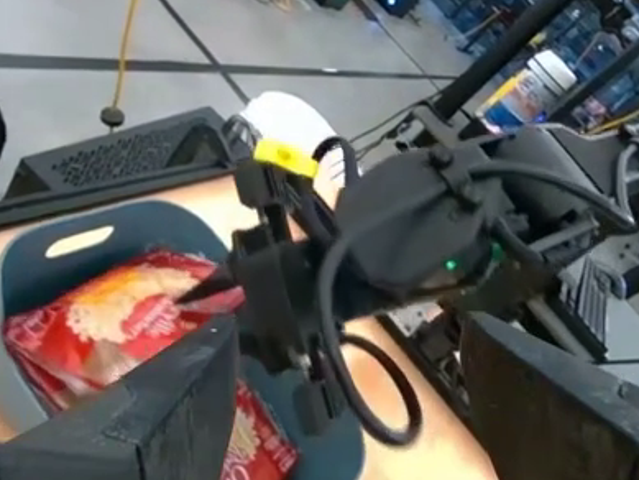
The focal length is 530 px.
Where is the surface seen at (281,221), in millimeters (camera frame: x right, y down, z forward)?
(-24, -11, 329)

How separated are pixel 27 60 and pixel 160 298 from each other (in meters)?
1.934

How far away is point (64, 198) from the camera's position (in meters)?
0.512

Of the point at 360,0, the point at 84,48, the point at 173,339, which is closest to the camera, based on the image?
the point at 173,339

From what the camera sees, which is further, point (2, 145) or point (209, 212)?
point (2, 145)

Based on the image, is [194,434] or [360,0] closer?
[194,434]

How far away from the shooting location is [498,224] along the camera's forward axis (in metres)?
0.273

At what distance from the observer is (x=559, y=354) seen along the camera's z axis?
0.278ft

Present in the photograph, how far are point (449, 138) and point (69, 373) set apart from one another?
2.916 feet

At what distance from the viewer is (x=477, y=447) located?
71.9 cm

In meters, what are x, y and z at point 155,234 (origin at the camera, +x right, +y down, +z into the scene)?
(-0.140, -0.005, 0.449)

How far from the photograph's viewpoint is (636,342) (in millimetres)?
1220

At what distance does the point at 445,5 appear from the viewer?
530.0 cm

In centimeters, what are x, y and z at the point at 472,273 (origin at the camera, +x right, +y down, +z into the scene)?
(7.7, 1.7, 27.2)

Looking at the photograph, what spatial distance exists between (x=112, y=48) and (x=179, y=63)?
37.6 cm

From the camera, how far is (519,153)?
0.305 meters

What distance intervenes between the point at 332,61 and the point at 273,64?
35.56 inches

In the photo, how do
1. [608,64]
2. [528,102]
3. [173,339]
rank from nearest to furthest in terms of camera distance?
[173,339] < [608,64] < [528,102]

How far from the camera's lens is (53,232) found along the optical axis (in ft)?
1.172

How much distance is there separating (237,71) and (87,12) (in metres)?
0.837

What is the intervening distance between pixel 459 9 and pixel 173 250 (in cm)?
547.4

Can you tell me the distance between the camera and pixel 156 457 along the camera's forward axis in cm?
6.1
